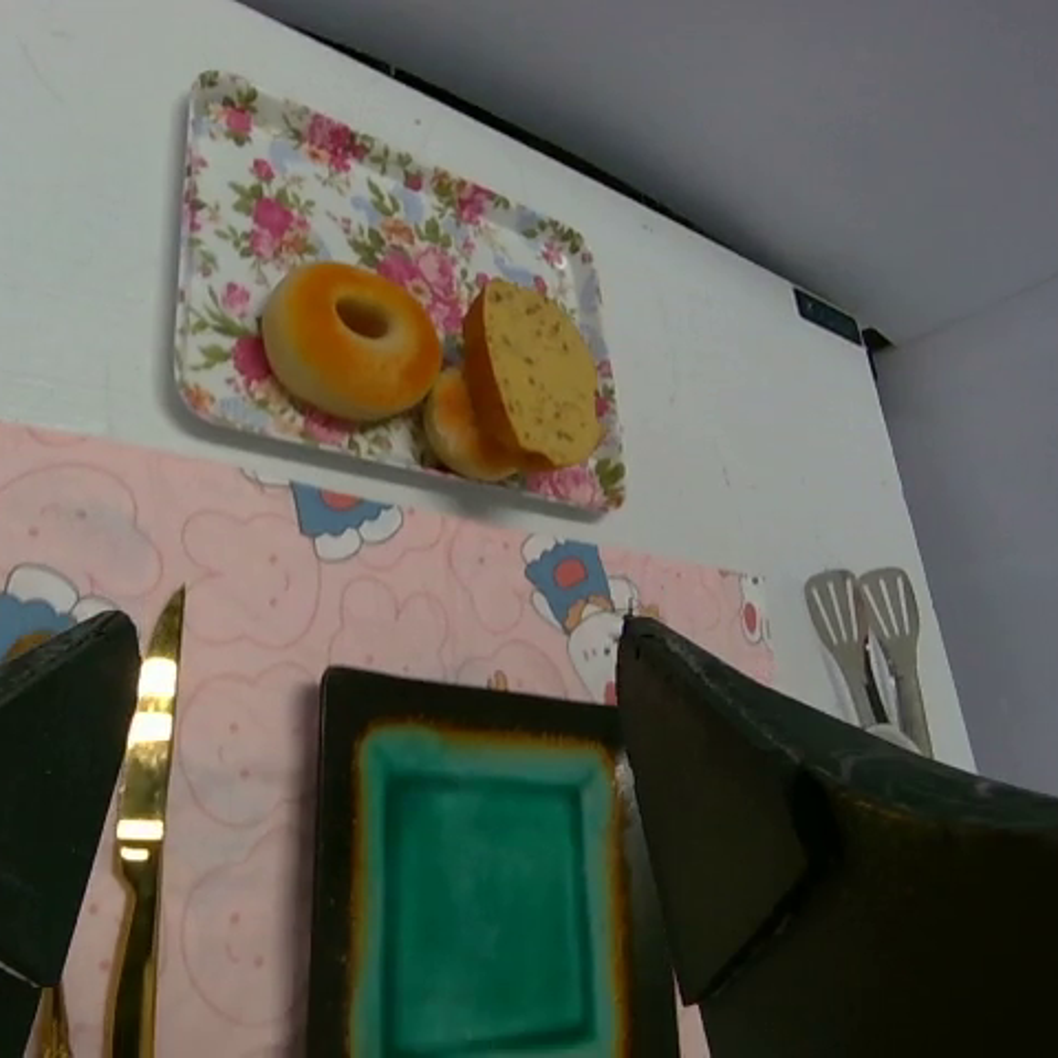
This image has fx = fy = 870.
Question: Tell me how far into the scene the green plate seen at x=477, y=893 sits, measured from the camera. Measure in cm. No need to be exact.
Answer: About 41 cm

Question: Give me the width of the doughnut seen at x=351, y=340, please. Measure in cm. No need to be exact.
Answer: About 9 cm

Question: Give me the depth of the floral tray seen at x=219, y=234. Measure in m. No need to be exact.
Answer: About 0.45 m

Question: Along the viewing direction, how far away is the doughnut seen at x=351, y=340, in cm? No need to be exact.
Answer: About 42 cm

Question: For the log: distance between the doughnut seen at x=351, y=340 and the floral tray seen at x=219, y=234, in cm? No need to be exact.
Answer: About 10 cm

